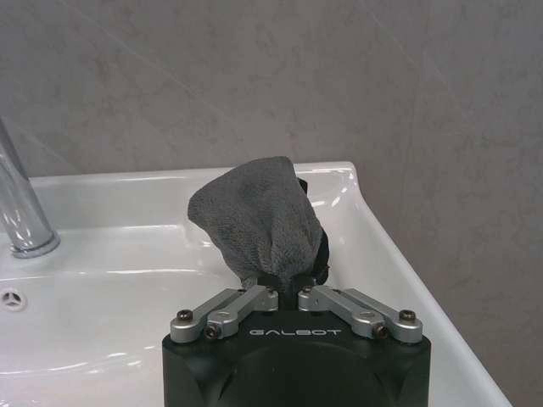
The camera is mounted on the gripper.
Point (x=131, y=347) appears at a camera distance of 36.6 centimeters.
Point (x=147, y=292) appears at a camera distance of 36.4 centimeters.
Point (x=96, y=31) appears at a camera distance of 36.5 centimeters.
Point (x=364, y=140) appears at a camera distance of 43.9 centimeters.
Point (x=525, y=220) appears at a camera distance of 50.7 centimeters.
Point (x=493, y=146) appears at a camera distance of 45.2 centimeters.
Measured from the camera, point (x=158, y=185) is 42.5 centimeters away.
